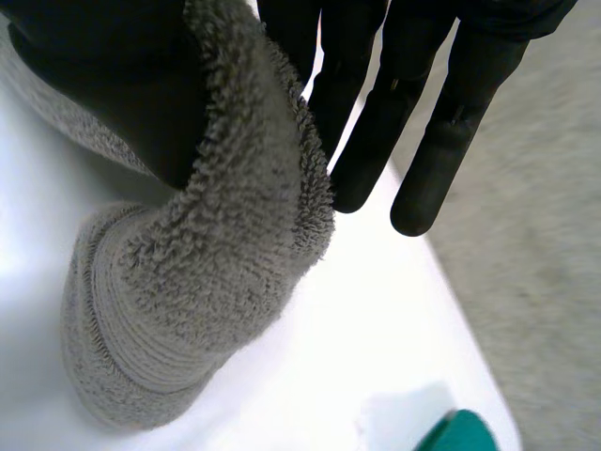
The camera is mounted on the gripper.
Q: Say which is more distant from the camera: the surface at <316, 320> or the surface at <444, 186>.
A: The surface at <316, 320>
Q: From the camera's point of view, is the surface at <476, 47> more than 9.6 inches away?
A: No
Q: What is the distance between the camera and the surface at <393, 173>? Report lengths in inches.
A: 27 inches
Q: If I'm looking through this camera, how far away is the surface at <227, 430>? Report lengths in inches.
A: 11 inches
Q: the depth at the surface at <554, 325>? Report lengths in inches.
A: 23 inches
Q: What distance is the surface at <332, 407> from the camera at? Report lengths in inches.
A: 14 inches
